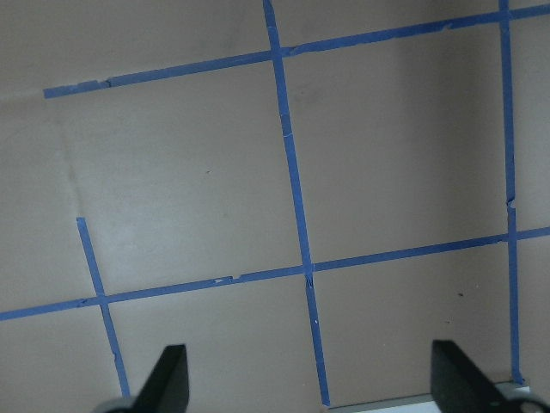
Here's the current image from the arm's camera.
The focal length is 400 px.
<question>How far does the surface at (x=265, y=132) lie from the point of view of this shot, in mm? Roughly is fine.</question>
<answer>431</answer>
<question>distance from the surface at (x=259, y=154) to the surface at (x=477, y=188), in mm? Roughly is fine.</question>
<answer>245</answer>
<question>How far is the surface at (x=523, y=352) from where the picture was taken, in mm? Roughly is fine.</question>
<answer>491</answer>
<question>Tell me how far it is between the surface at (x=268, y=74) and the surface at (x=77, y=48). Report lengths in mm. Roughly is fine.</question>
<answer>198</answer>
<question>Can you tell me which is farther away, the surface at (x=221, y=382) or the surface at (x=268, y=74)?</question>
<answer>surface at (x=221, y=382)</answer>
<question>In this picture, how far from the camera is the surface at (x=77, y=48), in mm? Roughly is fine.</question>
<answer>411</answer>
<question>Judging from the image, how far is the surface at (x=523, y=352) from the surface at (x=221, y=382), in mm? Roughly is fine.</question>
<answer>376</answer>
